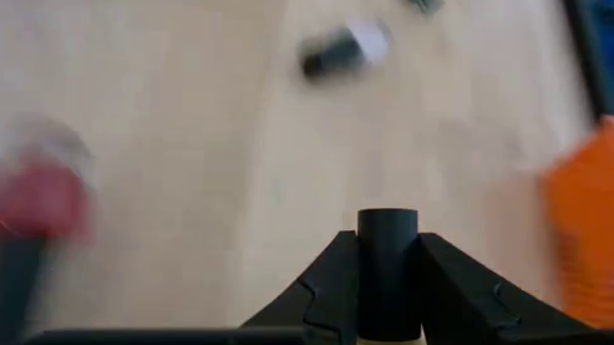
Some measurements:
**Question:** Can you tell how far the pale yellow nail polish bottle located at (389, 326) is from the camera?
**Answer:** Approx. 0.084 m.

**Question:** Guess how far point (265, 28) is from the lens.
**Answer:** Approx. 0.204 m.

**Question:** Looking from the camera, how much further away is point (377, 23) than point (79, 23)?
**Answer:** Approx. 0.095 m.

**Question:** which one is more distant point (349, 127) or the black cap located at (389, 241)
**Answer:** Point (349, 127).

**Question:** Distance of point (404, 44) from the lens?
**Answer:** Approx. 0.261 m.

**Question:** How much farther from the viewer is point (310, 161) than point (239, 247)?
**Answer:** Approx. 0.033 m.

